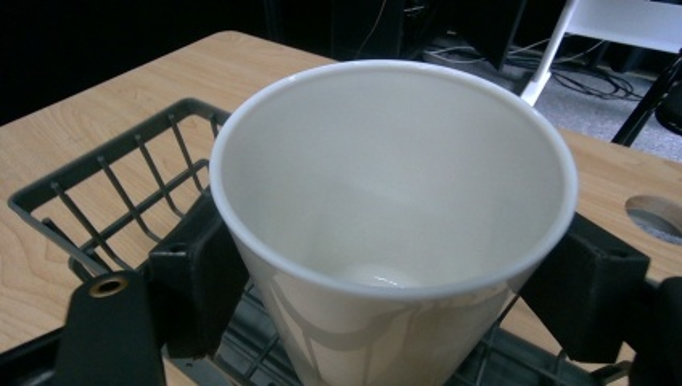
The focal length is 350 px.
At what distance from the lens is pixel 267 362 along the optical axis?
0.549 ft

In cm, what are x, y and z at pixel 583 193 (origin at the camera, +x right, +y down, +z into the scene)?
(19.6, 0.1, 28.1)

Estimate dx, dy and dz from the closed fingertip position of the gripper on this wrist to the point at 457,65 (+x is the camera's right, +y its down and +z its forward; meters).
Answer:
(0.559, -0.625, 1.576)

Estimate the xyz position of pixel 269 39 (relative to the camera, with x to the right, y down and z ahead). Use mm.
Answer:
(-272, -588, 1336)

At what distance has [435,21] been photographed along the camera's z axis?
167.8 cm

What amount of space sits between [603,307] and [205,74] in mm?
443

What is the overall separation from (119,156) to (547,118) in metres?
1.564

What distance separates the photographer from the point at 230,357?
171 mm

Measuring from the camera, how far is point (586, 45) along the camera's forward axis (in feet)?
5.443

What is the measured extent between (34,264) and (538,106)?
5.362 ft

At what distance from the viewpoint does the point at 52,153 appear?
315 millimetres

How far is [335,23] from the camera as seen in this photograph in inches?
54.39

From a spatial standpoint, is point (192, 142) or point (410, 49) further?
point (410, 49)

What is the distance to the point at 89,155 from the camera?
0.495 ft

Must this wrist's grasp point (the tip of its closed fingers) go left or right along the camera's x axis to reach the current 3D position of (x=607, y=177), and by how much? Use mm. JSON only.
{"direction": "right", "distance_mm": 217}

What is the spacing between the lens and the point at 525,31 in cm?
174.3

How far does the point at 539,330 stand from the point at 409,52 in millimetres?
1566

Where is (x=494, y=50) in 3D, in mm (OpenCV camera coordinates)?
(644, -594, 1454)

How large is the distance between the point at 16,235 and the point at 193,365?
0.607 feet

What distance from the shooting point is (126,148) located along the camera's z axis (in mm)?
164

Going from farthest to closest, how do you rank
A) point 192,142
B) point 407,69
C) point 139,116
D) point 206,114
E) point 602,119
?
point 602,119 > point 139,116 > point 192,142 > point 206,114 > point 407,69

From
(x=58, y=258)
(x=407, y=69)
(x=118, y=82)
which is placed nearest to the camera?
(x=407, y=69)

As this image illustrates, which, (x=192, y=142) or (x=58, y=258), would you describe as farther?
(x=192, y=142)

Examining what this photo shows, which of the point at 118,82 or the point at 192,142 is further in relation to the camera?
the point at 118,82

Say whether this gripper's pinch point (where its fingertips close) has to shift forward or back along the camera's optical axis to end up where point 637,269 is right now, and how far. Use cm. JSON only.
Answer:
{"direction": "back", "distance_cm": 4.8}

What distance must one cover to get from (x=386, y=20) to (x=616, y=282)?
4.712 ft

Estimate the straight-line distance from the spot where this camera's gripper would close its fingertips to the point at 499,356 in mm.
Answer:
101
